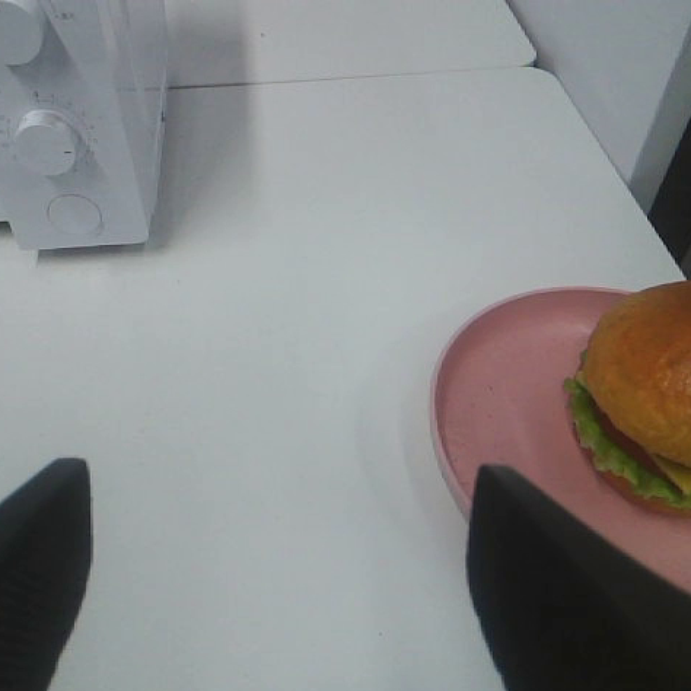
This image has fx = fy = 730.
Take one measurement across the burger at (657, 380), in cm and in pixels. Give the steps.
Real size ≈ 11.4 cm
Opposite edges: (657, 286), (657, 509)
Size in the image = 509 - 286 = 223 px
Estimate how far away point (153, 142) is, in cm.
55.1
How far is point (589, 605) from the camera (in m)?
0.082
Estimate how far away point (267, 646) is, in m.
0.340
